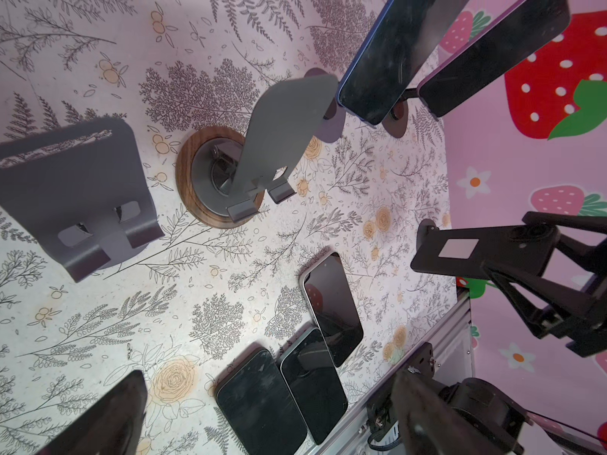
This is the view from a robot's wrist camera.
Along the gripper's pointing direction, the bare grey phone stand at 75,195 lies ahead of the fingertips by 6 cm.
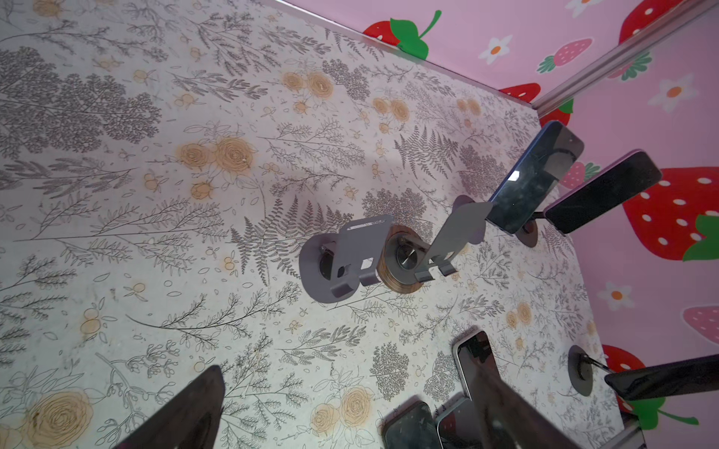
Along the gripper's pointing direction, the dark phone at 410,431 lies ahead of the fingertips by 11 cm.
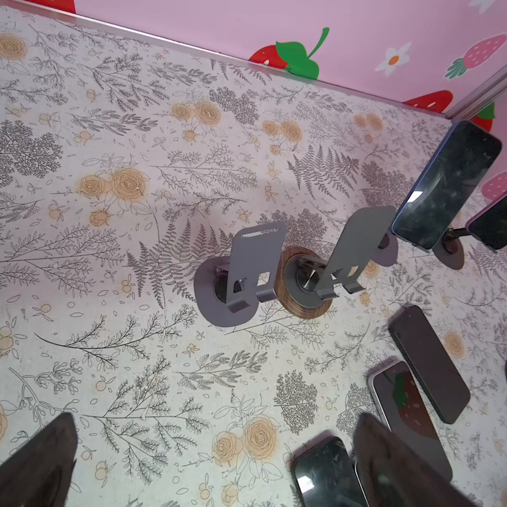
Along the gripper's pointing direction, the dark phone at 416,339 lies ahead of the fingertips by 26 cm.
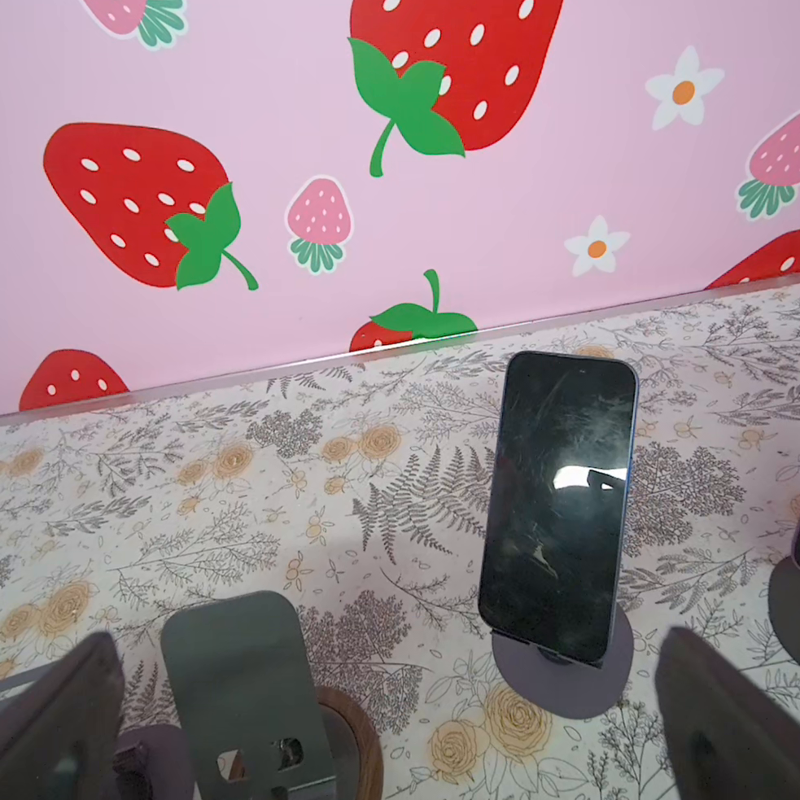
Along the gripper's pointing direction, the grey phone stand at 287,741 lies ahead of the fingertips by 10 cm.
